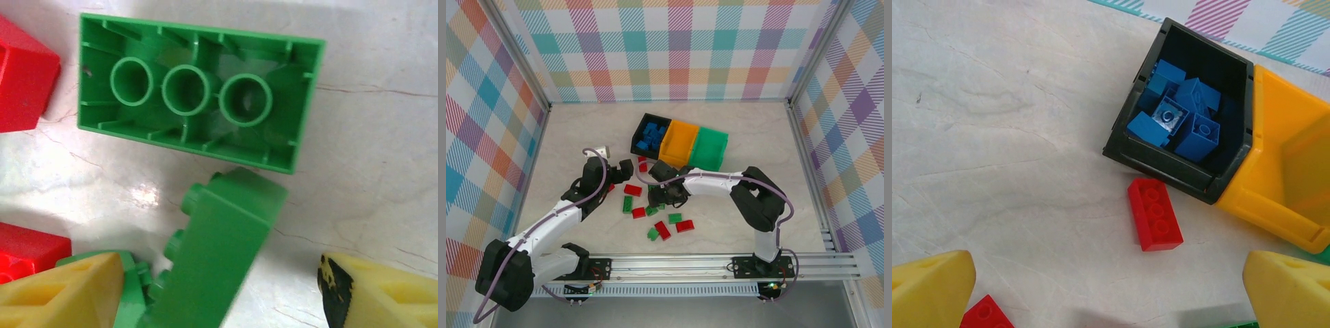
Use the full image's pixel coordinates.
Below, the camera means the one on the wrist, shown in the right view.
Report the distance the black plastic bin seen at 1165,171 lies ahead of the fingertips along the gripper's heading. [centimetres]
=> 15.8 cm
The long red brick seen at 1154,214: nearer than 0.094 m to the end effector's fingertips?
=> no
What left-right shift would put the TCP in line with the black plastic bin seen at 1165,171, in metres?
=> 0.055 m to the right
